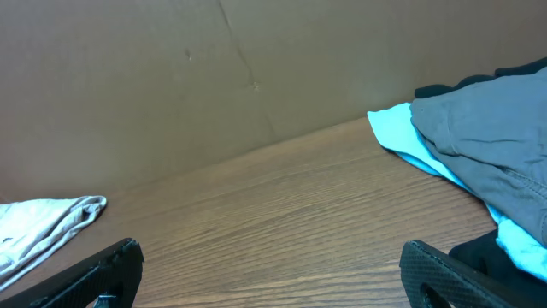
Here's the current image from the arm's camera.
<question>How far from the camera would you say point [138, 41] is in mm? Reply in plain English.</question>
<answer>The camera sees point [138, 41] at a depth of 555 mm.</answer>
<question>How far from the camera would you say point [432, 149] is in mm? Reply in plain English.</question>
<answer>The camera sees point [432, 149] at a depth of 381 mm.</answer>
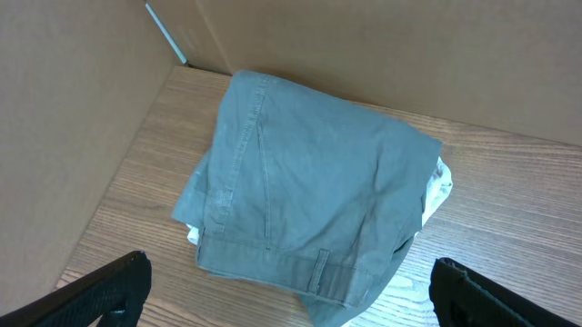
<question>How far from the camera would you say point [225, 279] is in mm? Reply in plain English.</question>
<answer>The camera sees point [225, 279] at a depth of 404 mm.</answer>
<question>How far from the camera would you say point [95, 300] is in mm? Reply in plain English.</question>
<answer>The camera sees point [95, 300] at a depth of 70 mm.</answer>
